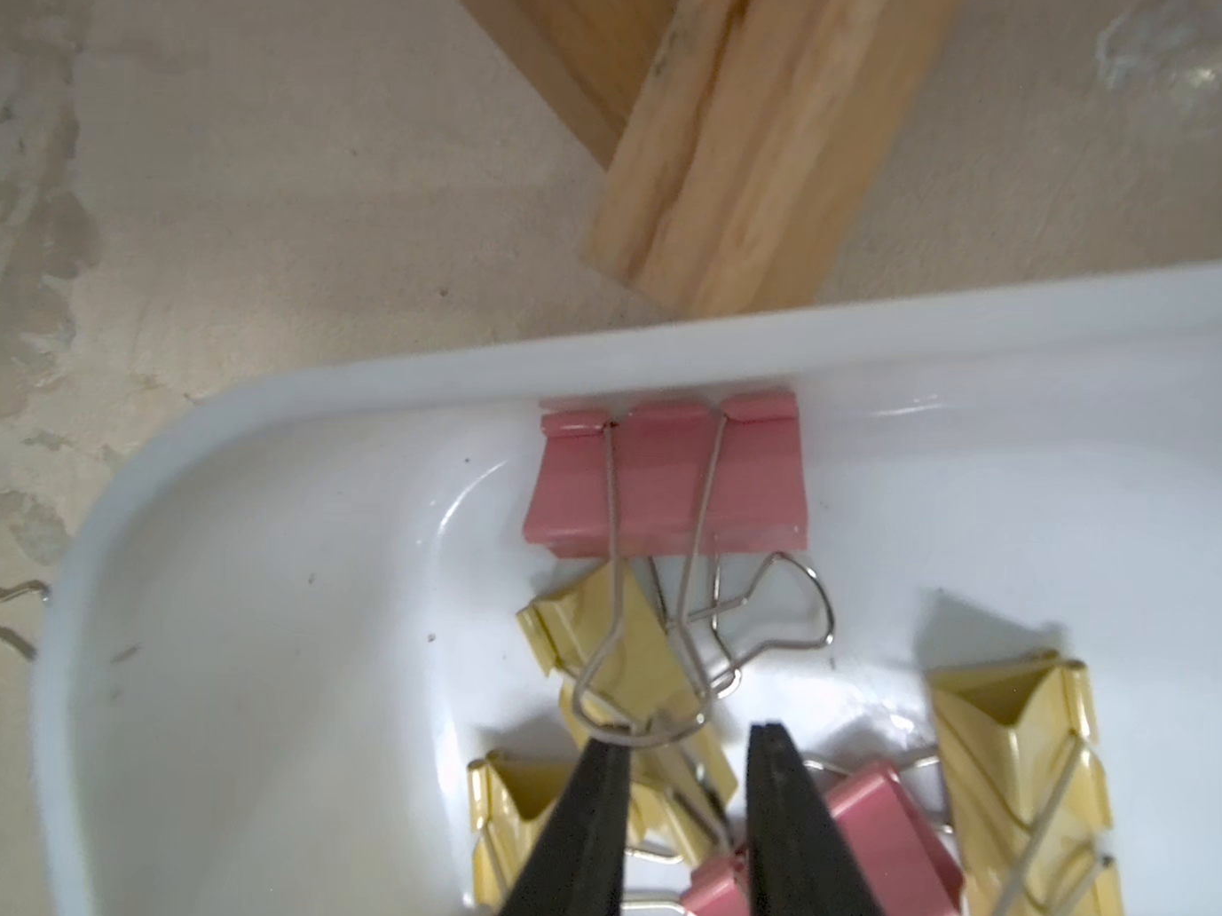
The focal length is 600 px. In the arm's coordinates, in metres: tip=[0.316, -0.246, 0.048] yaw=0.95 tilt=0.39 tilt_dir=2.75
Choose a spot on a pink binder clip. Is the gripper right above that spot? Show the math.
Pink binder clip: pixel (664, 439)
Spot straight below the gripper: (707, 662)
Gap right in the image ≈ -0.007 m
Gap up in the image ≈ 0.046 m
Image right, in the arm's axes = (cos(yaw), sin(yaw)) = (cos(0.95), sin(0.95)) = (0.582, 0.813)
Image up, in the arm's axes = (-sin(yaw), cos(yaw)) = (-0.813, 0.582)
Move = gap right · image right + gap up · image up = -0.007 · (0.582, 0.813) + 0.046 · (-0.813, 0.582) = (-0.041, 0.021) m
Goal = tip + move = (0.316, -0.246) + (-0.041, 0.021) = (0.275, -0.225) m
Distance to move = √((-0.041)² + 0.021²) = 0.046 m
Lined up (within 0.02 m)? 0.046 ≥ 0.02, so no
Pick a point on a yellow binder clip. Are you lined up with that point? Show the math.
Yellow binder clip: pixel (1013, 713)
Spot straight below the gripper: (707, 662)
Gap right in the image ≈ 0.056 m
Gap up in the image ≈ -0.001 m
Image right, in the arm's axes = (cos(yaw), sin(yaw)) = (cos(0.95), sin(0.95)) = (0.582, 0.813)
Image up, in the arm's axes = (-sin(yaw), cos(yaw)) = (-0.813, 0.582)
Move = gap right · image right + gap up · image up = 0.056 · (0.582, 0.813) + (-0.001) · (-0.813, 0.582) = (0.033, 0.045) m
Goal = tip + move = (0.316, -0.246) + (0.033, 0.045) = (0.349, -0.201) m
Distance to move = √(0.033² + 0.045²) = 0.056 m
Lined up (within 0.02 m)? 0.056 ≥ 0.02, so no
